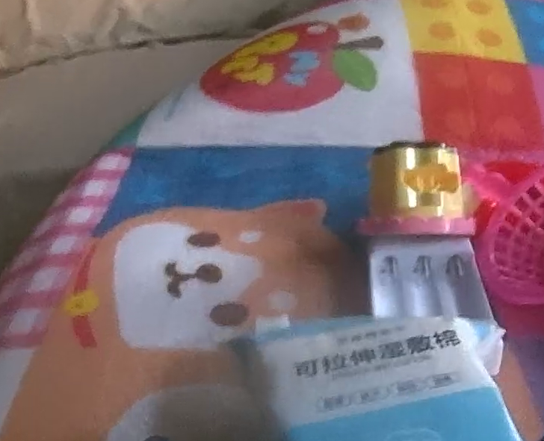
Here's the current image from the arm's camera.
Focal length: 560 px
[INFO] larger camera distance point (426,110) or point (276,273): point (426,110)
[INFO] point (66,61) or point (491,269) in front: point (491,269)
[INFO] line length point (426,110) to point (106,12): 102 cm
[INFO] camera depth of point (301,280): 25 cm
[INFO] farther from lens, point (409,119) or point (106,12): point (106,12)
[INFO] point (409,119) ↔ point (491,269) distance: 18 cm
